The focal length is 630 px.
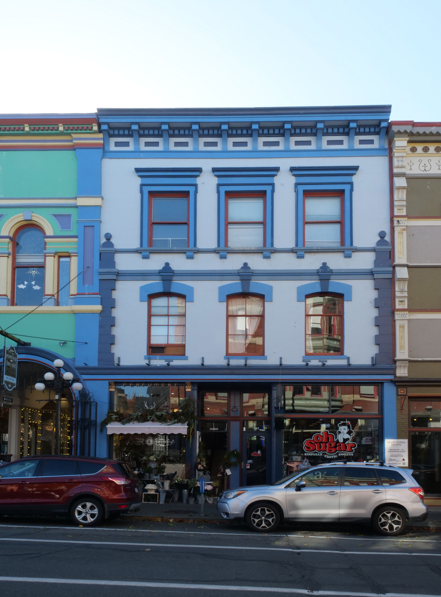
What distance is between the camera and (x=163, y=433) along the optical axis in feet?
55.9

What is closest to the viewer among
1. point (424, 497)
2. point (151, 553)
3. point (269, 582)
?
point (269, 582)

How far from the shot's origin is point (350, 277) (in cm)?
1814

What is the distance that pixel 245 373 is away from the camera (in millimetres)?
17766

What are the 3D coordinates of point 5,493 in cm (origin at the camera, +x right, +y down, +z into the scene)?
(-444, 401, 1294)

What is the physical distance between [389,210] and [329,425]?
6.45m

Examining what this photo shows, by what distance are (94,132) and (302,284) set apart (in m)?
7.72

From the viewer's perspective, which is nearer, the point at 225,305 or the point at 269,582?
the point at 269,582

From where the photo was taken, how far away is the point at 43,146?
19031 mm

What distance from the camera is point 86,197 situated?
18594mm

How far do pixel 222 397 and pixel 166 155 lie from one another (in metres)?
7.46

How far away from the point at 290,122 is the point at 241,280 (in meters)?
4.96

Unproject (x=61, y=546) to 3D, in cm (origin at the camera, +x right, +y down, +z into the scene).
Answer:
(-261, 408, 1031)

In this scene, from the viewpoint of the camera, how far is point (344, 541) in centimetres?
1180

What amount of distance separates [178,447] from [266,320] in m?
4.42

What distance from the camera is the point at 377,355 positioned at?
1772 cm

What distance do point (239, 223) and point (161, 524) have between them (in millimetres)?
8964

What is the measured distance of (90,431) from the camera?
17.6 meters

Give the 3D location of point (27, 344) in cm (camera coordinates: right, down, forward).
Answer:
(-526, 125, 1711)

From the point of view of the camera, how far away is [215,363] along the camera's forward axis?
59.0 ft

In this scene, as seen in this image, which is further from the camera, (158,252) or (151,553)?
(158,252)

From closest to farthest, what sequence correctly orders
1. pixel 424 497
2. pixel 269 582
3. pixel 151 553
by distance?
pixel 269 582
pixel 151 553
pixel 424 497

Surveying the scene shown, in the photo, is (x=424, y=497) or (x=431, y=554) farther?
(x=424, y=497)
